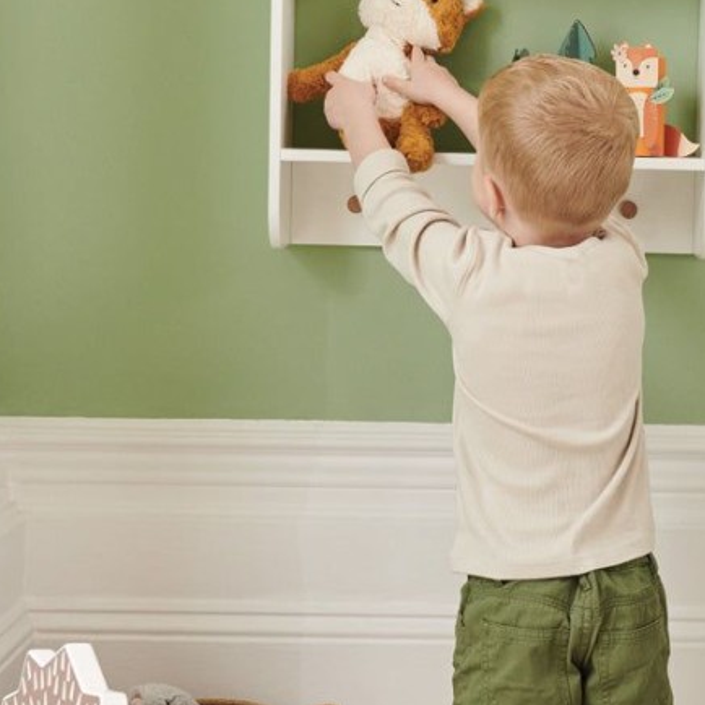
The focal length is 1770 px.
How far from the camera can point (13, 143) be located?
2486mm

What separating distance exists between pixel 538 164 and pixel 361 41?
0.41 metres

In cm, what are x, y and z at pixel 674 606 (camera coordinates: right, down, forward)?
(45, 36, 248)

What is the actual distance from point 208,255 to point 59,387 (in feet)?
0.92

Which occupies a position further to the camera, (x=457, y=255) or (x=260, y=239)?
(x=260, y=239)

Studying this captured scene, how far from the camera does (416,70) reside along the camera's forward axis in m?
2.27

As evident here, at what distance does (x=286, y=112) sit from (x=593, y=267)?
53 cm

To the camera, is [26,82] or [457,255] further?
[26,82]

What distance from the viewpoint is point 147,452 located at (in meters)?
2.52

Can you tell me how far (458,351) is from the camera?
6.94ft

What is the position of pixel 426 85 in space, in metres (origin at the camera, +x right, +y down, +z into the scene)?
(0.09, -0.34, 2.26)

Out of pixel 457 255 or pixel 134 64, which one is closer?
pixel 457 255

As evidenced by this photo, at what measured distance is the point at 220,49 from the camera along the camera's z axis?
2461 millimetres

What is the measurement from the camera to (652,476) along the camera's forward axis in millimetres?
2461

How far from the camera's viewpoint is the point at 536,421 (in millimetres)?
2081

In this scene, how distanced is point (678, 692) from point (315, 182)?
88 cm

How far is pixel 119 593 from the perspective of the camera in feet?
8.32

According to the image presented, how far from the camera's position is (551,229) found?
2.08 metres

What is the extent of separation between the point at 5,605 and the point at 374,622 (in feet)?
1.66

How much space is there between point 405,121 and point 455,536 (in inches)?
21.7

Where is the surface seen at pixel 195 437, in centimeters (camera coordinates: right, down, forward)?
(-22, 12, 251)
